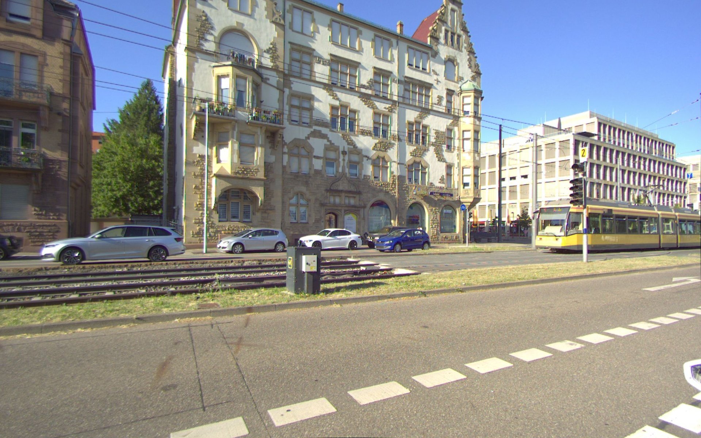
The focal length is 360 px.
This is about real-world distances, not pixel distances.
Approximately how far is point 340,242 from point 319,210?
187 inches

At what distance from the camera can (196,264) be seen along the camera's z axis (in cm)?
1251

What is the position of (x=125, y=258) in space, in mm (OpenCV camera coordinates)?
(-9298, 1433, 14689)

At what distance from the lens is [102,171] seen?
39.3 m

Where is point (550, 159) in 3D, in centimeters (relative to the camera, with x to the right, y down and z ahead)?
(3960, -1195, 7228)

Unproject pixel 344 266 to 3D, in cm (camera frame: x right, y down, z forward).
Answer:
(-30, 158, 1308)

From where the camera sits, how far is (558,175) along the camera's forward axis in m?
70.4

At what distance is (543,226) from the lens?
24.4 m

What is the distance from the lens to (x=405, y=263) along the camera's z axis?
43.1 feet

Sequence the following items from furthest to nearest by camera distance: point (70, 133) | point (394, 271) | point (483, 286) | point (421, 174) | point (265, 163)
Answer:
1. point (421, 174)
2. point (265, 163)
3. point (70, 133)
4. point (394, 271)
5. point (483, 286)

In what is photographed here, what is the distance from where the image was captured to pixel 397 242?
22.1 meters

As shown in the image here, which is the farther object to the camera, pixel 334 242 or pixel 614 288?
pixel 334 242

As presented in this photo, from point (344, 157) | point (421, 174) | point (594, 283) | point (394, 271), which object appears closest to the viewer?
point (594, 283)

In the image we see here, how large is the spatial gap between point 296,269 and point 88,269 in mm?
8025

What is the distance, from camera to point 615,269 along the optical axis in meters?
11.7

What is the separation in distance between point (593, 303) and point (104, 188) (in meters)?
45.9

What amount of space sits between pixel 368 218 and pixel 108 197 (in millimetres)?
29511

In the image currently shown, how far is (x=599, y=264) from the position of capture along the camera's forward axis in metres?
12.0

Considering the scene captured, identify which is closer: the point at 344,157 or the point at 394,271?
the point at 394,271

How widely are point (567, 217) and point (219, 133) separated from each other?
23501mm

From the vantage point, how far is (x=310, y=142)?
28.4 meters

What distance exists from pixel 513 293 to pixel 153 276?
9.60 m

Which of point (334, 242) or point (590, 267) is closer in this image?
point (590, 267)
